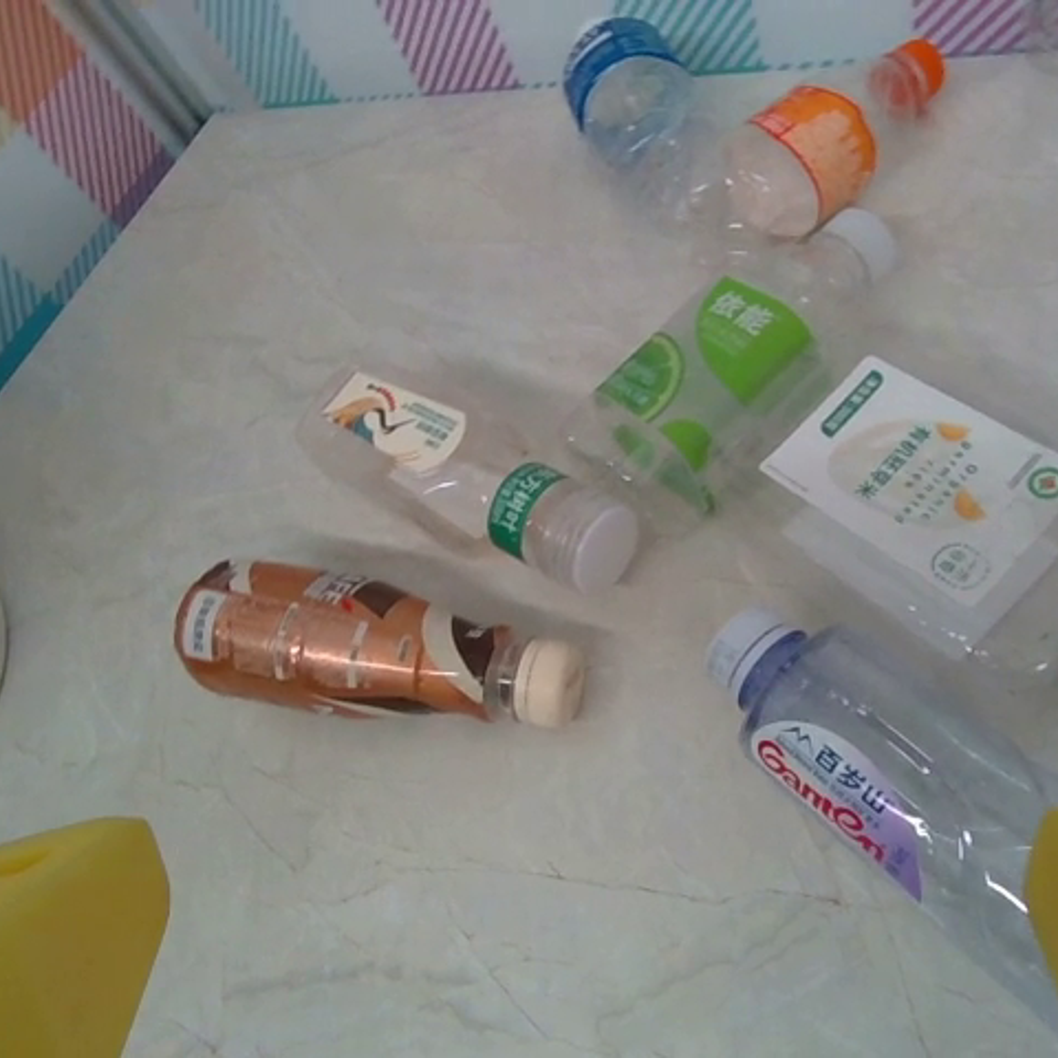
true distance the blue-labelled bottle at (635, 91) to the green-labelled bottle at (708, 364) (millimeters): 200
the copper-labelled bottle at (360, 644) physical width (millimeters): 51
the copper-labelled bottle at (360, 644) measured length (millimeters): 168
Euclidean distance the white label at (942, 497) to the copper-labelled bottle at (360, 644) (millimeters): 214
camera proximity the orange-labelled bottle at (821, 142) vs the white label: white label
nearer item, the copper-labelled bottle at (360, 644) vs the blue-labelled bottle at (635, 91): copper-labelled bottle
